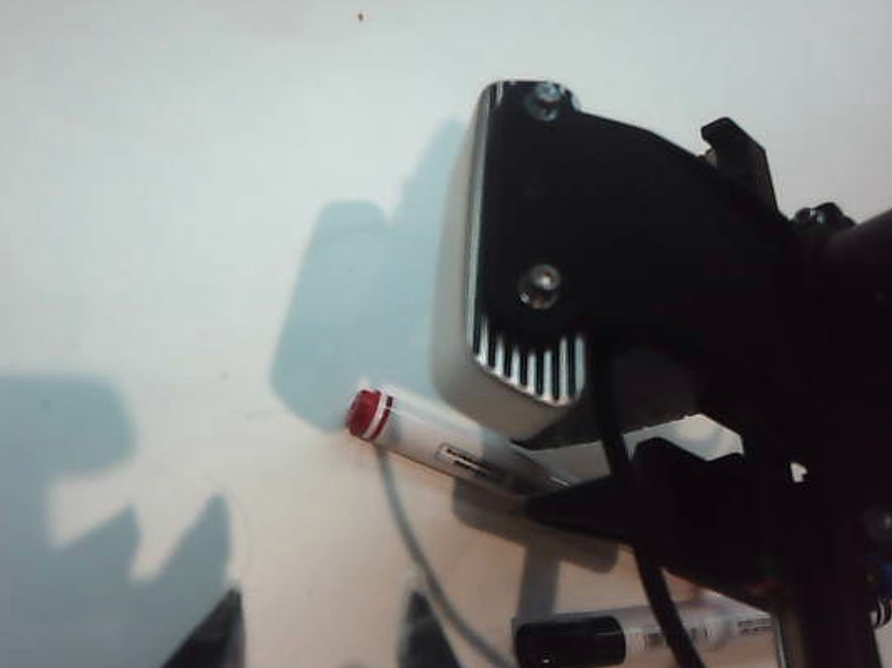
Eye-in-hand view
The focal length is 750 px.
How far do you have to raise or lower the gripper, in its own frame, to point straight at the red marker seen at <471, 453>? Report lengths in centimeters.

The gripper should go 7.9 cm down.

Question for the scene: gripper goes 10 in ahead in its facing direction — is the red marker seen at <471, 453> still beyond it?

nope

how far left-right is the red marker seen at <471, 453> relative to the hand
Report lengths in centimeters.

3.2 cm right or so.

